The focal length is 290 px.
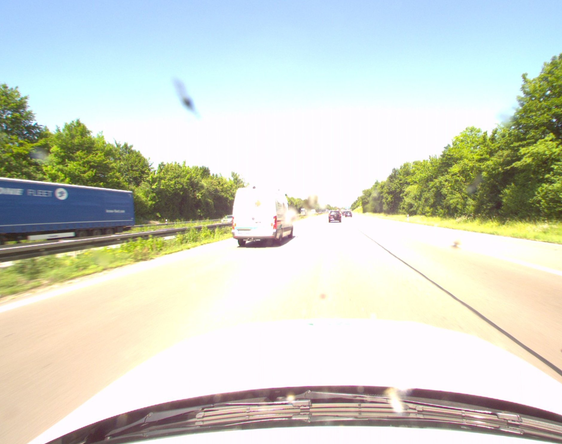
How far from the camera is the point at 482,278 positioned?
5872mm

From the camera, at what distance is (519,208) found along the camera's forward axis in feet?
60.6

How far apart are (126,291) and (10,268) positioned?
478 centimetres

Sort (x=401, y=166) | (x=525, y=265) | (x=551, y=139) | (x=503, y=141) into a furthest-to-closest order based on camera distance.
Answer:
1. (x=401, y=166)
2. (x=503, y=141)
3. (x=551, y=139)
4. (x=525, y=265)

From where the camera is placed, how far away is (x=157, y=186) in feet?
172

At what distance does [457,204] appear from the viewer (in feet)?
93.2

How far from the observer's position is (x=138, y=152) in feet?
185

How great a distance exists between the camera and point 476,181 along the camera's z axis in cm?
2487

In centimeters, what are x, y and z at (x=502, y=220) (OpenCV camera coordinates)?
(1757, -10, 2060)

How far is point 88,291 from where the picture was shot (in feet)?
21.3

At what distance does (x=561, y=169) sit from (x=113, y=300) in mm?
22520

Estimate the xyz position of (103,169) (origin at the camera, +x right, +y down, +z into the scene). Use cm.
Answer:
(-2185, -670, 4037)

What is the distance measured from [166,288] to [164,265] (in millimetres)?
3063

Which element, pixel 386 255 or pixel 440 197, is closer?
pixel 386 255

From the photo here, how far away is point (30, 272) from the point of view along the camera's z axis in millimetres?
8206

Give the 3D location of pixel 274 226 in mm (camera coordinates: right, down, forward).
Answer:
(-182, 164, 12027)

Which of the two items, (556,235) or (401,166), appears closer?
(556,235)

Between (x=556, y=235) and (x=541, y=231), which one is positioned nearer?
(x=556, y=235)

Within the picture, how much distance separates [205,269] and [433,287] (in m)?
5.74

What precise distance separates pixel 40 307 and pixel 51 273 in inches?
122

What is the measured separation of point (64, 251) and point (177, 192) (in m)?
49.1

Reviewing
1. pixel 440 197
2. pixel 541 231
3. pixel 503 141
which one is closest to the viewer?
pixel 541 231

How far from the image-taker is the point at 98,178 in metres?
41.9
